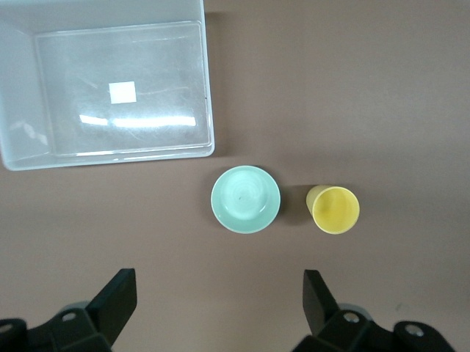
planar end effector move to the tub at column 209, row 110	Left 3.3 cm and up 14.3 cm
the bowl at column 245, row 199 left-right offset from the gripper axis	Right 2.5 cm
camera-to-bowl at column 245, row 199 distance	53.5 cm
the cup at column 335, row 210 left-right relation to gripper	Right
